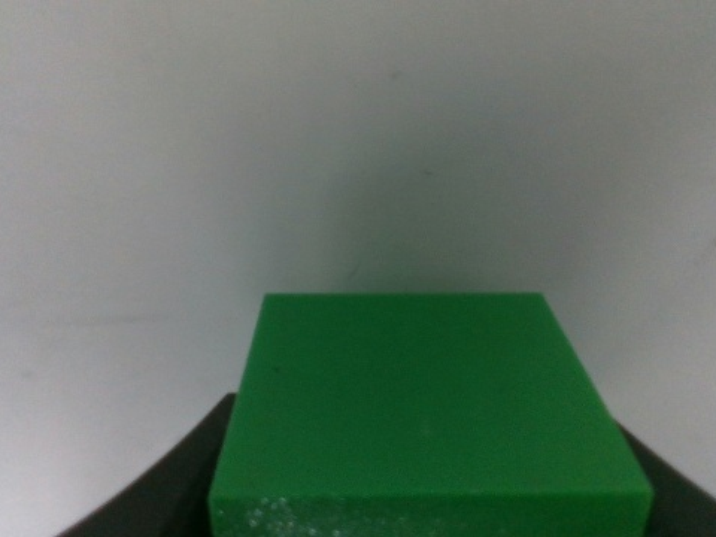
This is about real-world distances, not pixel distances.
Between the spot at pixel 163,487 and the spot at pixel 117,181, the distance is six centimetres.
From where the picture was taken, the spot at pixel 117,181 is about twelve centimetres away.
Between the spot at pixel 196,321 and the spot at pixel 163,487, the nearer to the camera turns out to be the spot at pixel 163,487.
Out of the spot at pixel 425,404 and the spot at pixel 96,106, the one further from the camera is the spot at pixel 96,106.
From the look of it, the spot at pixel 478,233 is thirteen centimetres from the camera.
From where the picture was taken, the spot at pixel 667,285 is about thirteen centimetres away.
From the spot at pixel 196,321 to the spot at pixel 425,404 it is six centimetres.
